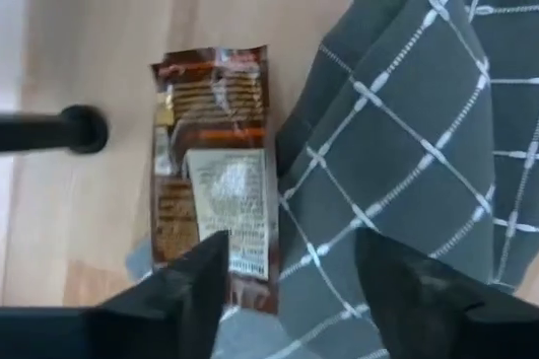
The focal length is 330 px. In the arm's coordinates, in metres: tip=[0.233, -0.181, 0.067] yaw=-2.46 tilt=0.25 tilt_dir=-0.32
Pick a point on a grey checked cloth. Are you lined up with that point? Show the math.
Grey checked cloth: at (481, 127)
Going straight down, the gripper lands at: (296, 200)
Gap right in the image ~ 0.080 m
Gap up in the image ~ 0.038 m
Image right, in the arm's axes = (cos(yaw), sin(yaw)) = (cos(-2.46), sin(-2.46)) = (-0.777, -0.630)
Image up, in the arm's axes = (-sin(yaw), cos(yaw)) = (0.630, -0.777)
Move = gap right * image right + gap up * image up = 0.080 * (-0.777, -0.630) + 0.038 * (0.630, -0.777) = (-0.038, -0.080) m
Goal = tip + move = (0.233, -0.181) + (-0.038, -0.080) = (0.195, -0.261) m
Distance to move = sqrt((-0.038)**2 + (-0.080)**2) = 0.089 m
Lined up (within 0.02 m)? 0.089 >= 0.02, so no
